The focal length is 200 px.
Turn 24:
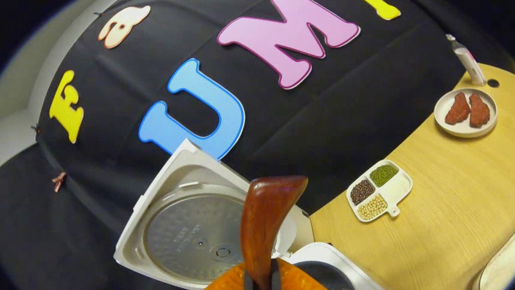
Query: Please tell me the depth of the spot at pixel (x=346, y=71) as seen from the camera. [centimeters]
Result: 48.3 cm
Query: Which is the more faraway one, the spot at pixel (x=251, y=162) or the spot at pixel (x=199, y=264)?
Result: The spot at pixel (x=251, y=162)
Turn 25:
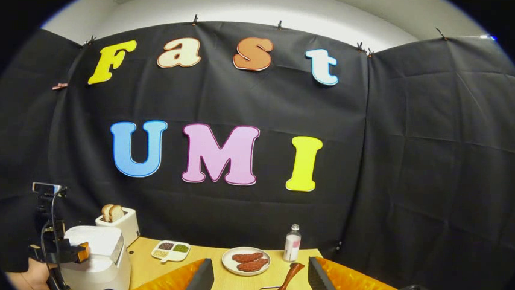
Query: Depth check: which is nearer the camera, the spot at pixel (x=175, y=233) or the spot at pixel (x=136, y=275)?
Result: The spot at pixel (x=136, y=275)
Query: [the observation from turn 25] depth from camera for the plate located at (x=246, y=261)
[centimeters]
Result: 64.8 cm
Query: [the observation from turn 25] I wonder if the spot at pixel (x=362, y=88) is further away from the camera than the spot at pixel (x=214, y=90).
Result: Yes
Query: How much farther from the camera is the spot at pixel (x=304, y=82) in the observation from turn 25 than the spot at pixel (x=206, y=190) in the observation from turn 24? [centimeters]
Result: 77.5 cm
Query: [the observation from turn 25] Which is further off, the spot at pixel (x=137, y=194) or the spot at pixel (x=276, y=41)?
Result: The spot at pixel (x=276, y=41)
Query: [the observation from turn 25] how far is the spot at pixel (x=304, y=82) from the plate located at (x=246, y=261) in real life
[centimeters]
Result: 102.5 cm
